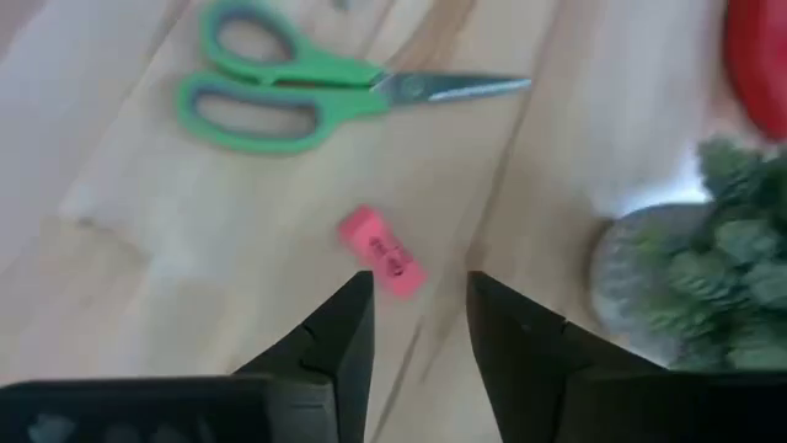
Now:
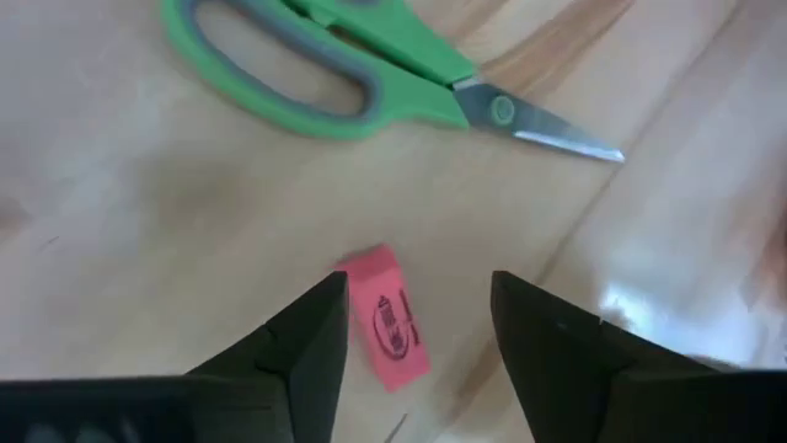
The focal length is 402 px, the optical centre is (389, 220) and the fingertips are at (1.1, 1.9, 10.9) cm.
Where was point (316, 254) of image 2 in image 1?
[316, 223]
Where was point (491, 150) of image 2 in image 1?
[417, 116]
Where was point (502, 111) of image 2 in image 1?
[413, 87]
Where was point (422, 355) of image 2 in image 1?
[417, 268]
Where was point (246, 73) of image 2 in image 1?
[237, 130]
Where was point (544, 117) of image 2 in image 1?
[449, 78]
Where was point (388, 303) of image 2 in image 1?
[378, 241]
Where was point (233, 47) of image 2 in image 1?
[223, 117]
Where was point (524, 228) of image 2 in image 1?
[468, 158]
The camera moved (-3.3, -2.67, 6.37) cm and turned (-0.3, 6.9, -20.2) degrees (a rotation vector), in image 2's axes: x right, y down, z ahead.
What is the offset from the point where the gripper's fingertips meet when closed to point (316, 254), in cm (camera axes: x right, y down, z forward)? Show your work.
In image 1: (316, 223)
Lens distortion: small
Without the rotation = (316, 223) rotated by (0.3, -6.9, 20.2) degrees = (270, 186)
Parallax in y = 186 − 254 = -68 px
Pixels from centre = 186 − 220 = -34 px
Depth = (focal length × move down − pixels from centre × move ahead) / parallax = (402 × (-2.67) − (-34) × 6.37) / (-68) = (-1073.34 − (-216.58)) / (-68) = -856.76 / (-68) = 12.6 cm
Right of the camera = (x − centre x) × depth / focal length = (316 − 389) × 12.6 / 402 = -2.3 cm
Down from the camera = (y − centre y) × depth / focal length = (254 − 220) × 12.6 / 402 = 1.1 cm
Offset = (right, down, depth) − fingertips = (-2.3, 1.1, 12.6) − (1.1, 1.9, 10.9) = (-3.4, -0.8, 1.7) cm
Between the fingers? no
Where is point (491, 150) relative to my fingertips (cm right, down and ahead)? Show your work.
In image 1: (417, 116)
Lens distortion: small
Without the rotation = (417, 116) rotated by (0.3, -6.9, 20.2) degrees = (404, 122)
Parallax in x = 404 − 491 = -87 px
Pixels from centre = 404 − 389 = 15 px
Depth = (focal length × move right − pixels from centre × move ahead) / parallax = (402 × (-3.3) − 15 × 6.37) / (-87) = (-1326.6 − 95.55) / (-87) = -1422.15 / (-87) = 16.3 cm
Right of the camera = (x − centre x) × depth / focal length = (491 − 389) × 16.3 / 402 = 4.1 cm
Down from the camera = (y − centre y) × depth / focal length = (150 − 220) × 16.3 / 402 = -2.8 cm
Offset = (right, down, depth) − fingertips = (4.1, -2.8, 16.3) − (1.1, 1.9, 10.9) = (3.0, -4.7, 5.4) cm
Between the fingers? no
